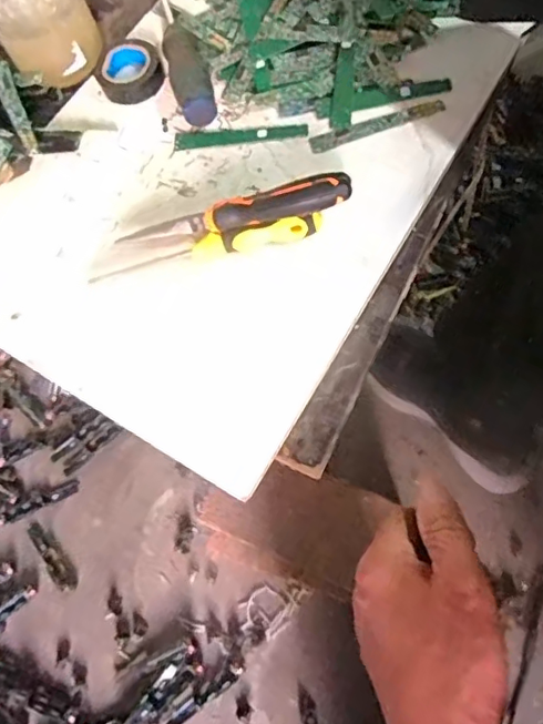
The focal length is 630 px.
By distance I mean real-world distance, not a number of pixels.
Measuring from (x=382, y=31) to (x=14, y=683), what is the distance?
770 mm

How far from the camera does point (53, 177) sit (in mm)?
457

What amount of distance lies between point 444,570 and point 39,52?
1.493 ft

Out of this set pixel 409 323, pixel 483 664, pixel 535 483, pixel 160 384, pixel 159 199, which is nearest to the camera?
pixel 483 664

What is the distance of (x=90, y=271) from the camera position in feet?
1.385

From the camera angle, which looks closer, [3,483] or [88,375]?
[88,375]

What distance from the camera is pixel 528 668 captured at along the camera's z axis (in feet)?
2.241

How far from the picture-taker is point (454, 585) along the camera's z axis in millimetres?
282

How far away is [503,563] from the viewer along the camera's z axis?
0.717 meters

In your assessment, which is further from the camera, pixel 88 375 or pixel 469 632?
pixel 88 375

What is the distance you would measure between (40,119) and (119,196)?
117 millimetres

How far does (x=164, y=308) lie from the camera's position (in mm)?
407

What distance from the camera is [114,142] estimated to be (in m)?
0.462

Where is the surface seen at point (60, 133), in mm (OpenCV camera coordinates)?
(-159, -172, 466)

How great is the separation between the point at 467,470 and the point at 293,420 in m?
0.446

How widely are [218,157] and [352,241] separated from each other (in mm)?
121

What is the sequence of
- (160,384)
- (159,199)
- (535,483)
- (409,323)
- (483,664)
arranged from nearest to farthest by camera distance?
(483,664)
(160,384)
(159,199)
(535,483)
(409,323)

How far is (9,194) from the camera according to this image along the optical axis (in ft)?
1.491

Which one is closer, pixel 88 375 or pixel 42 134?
pixel 88 375

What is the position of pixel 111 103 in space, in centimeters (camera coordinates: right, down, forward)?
(-12.4, -20.0, 47.6)

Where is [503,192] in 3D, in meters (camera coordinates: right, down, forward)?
(0.310, -0.227, 0.814)

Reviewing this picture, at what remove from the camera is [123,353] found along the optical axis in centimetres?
39.9

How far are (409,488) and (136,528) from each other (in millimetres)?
341
